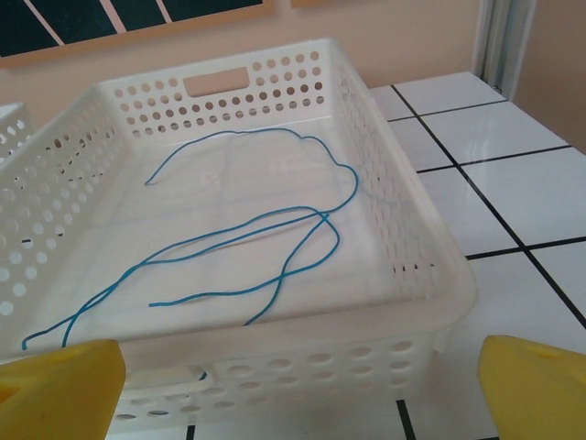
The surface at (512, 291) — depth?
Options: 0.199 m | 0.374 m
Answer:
0.199 m
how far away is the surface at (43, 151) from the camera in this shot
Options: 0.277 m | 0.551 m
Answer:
0.277 m
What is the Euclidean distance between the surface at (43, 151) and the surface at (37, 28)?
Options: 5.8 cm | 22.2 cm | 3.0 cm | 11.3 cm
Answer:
22.2 cm
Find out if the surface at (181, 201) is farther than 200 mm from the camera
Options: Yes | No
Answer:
Yes
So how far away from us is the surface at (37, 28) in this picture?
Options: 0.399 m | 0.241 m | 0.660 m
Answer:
0.399 m
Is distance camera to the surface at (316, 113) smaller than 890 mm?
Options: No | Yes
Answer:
Yes
